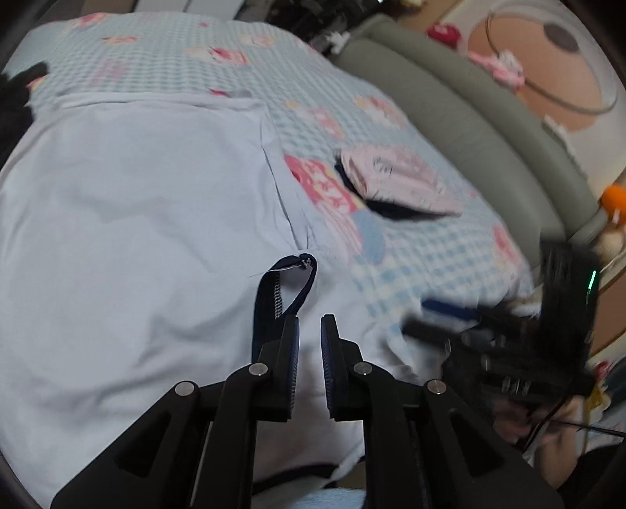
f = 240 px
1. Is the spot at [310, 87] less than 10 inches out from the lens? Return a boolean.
False
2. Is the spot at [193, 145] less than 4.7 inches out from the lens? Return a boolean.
False
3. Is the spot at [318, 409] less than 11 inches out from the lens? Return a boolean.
True
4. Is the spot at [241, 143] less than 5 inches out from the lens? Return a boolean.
False
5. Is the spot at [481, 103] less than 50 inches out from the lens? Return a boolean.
True
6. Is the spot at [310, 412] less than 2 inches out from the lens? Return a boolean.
False
